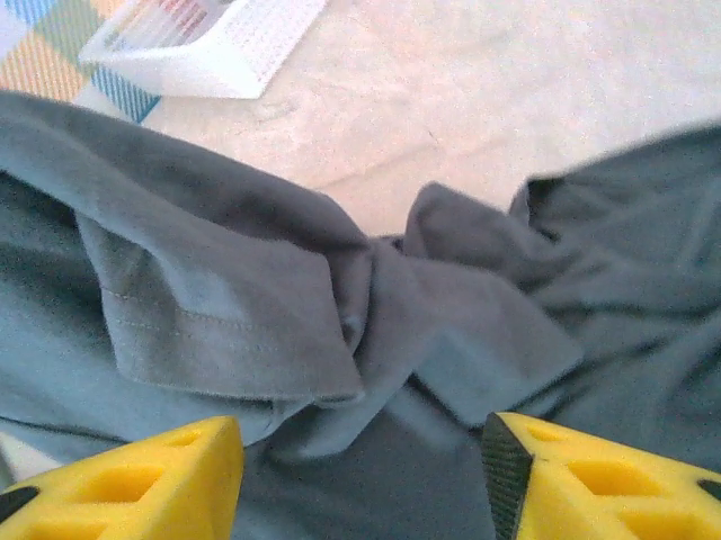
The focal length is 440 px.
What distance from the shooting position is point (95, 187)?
0.108 meters

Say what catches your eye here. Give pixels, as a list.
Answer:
- white plastic mesh basket [214, 45]

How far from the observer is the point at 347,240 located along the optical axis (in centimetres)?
20.0

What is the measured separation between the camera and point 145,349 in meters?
0.115

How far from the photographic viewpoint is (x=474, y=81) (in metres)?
0.391

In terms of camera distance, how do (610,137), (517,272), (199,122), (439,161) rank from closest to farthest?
1. (517,272)
2. (610,137)
3. (439,161)
4. (199,122)

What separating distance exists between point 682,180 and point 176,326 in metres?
0.286

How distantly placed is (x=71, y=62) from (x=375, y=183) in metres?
0.560

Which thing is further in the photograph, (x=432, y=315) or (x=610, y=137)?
(x=610, y=137)

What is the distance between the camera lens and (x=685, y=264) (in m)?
0.207

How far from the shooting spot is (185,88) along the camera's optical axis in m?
0.592

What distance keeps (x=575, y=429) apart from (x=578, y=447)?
0.136 meters

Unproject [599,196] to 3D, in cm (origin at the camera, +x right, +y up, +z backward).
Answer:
(14.9, 4.6, -26.8)

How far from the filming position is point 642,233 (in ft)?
0.764

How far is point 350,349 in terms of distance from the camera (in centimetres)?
17.9

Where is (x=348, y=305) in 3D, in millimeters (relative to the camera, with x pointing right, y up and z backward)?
(-3, -14, -185)

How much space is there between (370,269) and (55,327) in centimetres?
12.2

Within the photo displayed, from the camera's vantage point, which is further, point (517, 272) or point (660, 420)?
point (517, 272)
